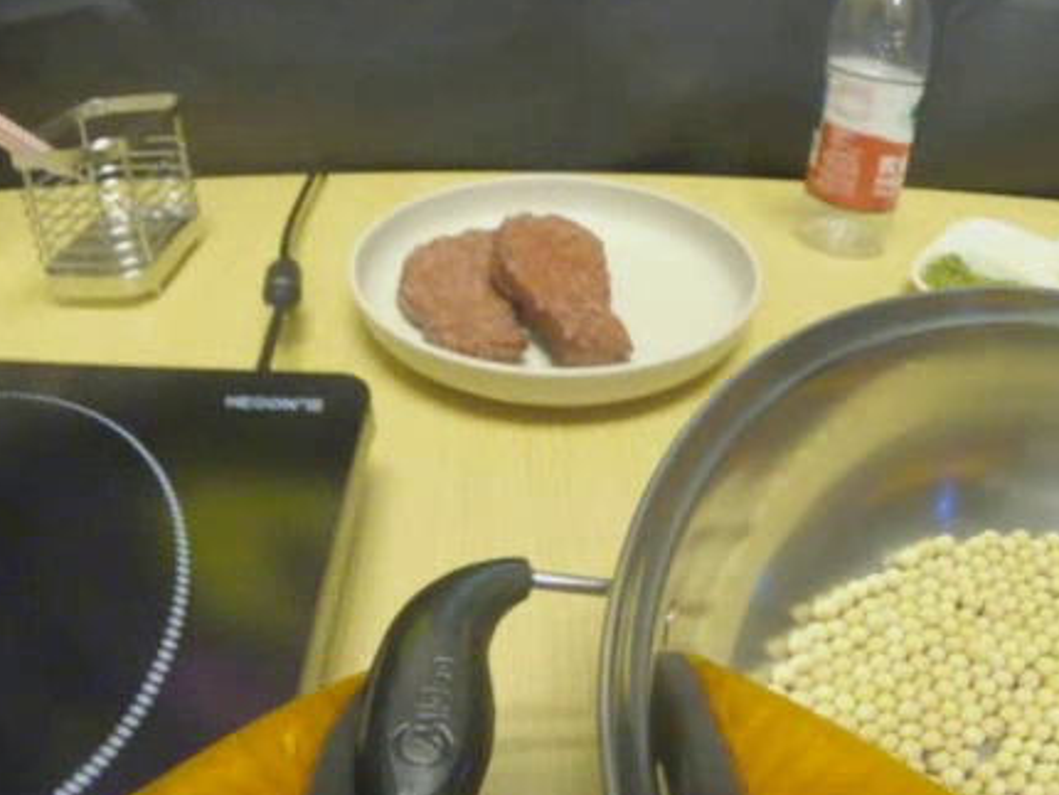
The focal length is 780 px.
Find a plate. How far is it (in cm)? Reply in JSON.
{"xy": [680, 262], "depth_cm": 44.2}
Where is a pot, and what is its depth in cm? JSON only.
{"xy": [988, 409], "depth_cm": 21.8}
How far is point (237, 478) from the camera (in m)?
0.229
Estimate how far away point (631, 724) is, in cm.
11.5
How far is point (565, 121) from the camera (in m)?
0.555
